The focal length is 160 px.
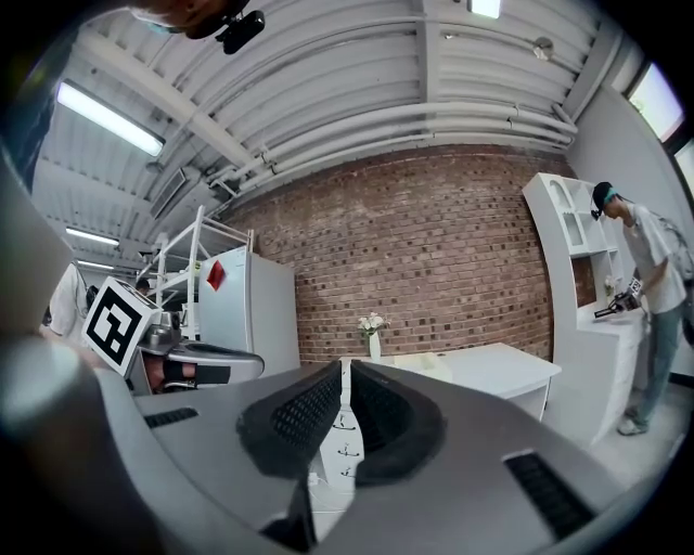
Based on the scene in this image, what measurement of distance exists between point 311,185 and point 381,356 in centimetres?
164.6

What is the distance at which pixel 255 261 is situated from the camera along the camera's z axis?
0.898m

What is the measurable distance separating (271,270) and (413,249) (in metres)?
1.018

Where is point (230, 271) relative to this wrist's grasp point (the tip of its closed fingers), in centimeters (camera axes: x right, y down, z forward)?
(-66.8, -10.3, 72.5)

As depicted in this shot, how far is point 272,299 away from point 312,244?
600mm

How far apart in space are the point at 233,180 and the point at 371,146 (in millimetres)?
1411

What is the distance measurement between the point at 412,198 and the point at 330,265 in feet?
2.836

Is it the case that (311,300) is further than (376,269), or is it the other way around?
(311,300)

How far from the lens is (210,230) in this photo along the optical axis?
121.0 cm

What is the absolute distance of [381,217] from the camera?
1.249 m

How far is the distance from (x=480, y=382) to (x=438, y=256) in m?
0.851

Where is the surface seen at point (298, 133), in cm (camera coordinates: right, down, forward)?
(-48.2, -145.9, 127.6)

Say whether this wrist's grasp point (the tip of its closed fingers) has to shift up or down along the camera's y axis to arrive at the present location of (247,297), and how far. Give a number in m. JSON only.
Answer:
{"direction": "down", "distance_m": 0.042}

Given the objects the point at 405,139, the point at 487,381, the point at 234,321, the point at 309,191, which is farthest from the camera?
the point at 309,191

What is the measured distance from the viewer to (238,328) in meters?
0.780

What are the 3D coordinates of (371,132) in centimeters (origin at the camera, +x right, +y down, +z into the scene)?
(20.0, -122.6, 108.4)

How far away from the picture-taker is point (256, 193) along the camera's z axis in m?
1.691

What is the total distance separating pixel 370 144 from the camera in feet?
3.841

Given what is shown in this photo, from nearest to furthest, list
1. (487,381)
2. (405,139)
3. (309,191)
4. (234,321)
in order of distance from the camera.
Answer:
(487,381) < (234,321) < (405,139) < (309,191)

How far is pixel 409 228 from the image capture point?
46.49 inches

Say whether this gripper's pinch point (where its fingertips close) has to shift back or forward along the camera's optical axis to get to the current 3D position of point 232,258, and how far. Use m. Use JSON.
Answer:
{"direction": "forward", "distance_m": 0.733}

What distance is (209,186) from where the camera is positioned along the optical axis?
1.356 m

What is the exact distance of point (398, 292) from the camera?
115.3cm

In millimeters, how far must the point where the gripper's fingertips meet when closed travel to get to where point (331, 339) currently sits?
1214

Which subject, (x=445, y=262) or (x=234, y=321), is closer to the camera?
(x=234, y=321)

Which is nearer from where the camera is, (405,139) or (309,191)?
(405,139)

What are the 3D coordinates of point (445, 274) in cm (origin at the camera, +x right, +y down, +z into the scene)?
(70.2, -3.9, 107.5)
